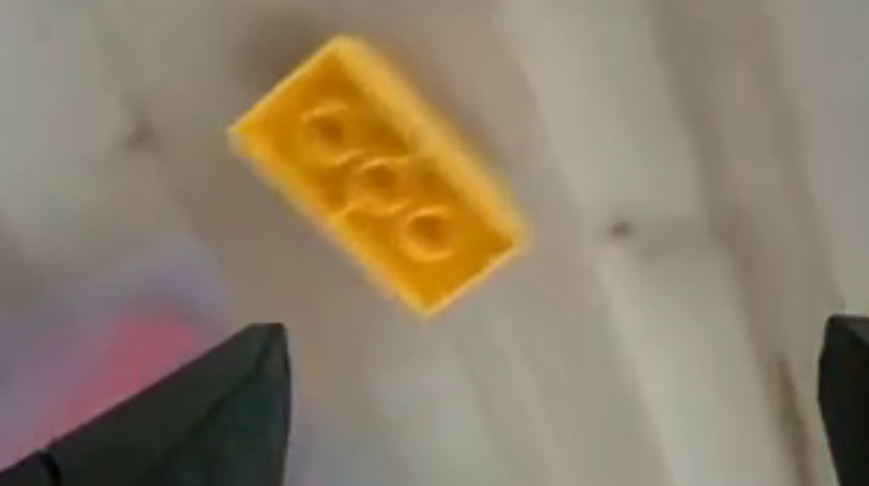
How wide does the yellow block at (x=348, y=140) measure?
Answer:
about 3.6 centimetres
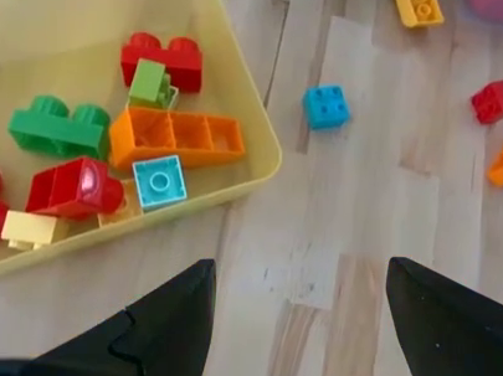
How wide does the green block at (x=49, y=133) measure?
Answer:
about 3.9 centimetres
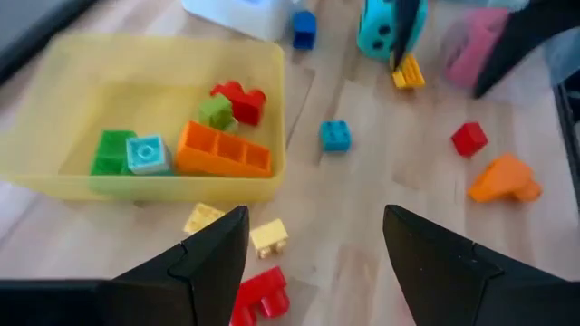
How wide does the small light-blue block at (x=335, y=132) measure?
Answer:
about 3.6 centimetres
